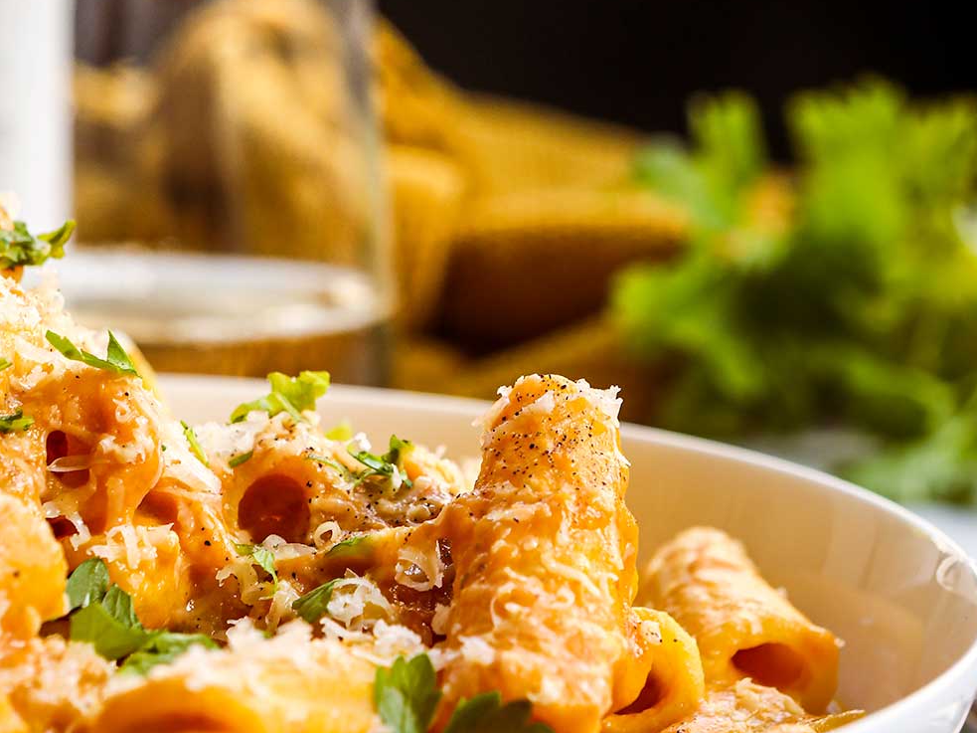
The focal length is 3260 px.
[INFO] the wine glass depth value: 0.591 m
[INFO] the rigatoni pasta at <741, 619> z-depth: 0.418 m
